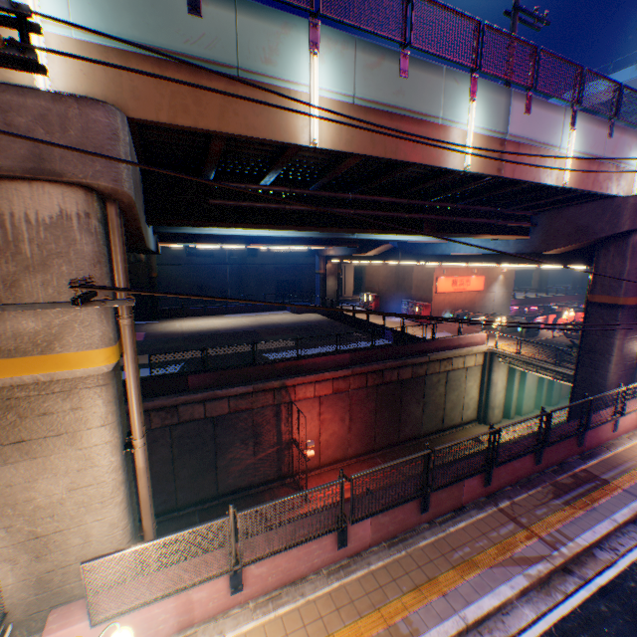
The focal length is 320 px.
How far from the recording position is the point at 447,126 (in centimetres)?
909

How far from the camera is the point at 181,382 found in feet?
50.7

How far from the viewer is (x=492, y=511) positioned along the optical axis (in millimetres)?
8648

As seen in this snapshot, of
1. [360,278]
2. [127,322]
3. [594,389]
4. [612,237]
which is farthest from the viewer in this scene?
[360,278]

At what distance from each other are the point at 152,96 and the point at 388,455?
70.4 ft

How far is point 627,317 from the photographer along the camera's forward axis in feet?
46.2

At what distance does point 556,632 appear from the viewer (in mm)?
6031

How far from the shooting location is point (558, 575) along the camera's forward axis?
279 inches

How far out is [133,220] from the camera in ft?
22.6

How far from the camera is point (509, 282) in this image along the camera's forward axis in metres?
36.5

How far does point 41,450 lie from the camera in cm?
571

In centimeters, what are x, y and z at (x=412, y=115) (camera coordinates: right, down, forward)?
(252, -543, 854)

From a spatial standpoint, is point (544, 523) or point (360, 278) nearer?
point (544, 523)

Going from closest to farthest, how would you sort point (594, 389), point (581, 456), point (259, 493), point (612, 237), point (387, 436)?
point (581, 456) → point (612, 237) → point (594, 389) → point (259, 493) → point (387, 436)

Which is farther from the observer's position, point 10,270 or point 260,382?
point 260,382

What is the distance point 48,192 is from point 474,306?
120ft

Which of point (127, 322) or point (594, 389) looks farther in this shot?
point (594, 389)

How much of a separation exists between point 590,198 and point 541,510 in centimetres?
1299

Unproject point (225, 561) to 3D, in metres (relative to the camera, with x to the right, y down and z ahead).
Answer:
(-1.79, 4.67, 6.11)

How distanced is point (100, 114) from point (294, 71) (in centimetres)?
415

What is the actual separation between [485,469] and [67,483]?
967 centimetres

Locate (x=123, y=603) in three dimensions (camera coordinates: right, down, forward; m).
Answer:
(-3.13, 4.58, 5.12)

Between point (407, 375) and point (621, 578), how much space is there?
47.3 feet
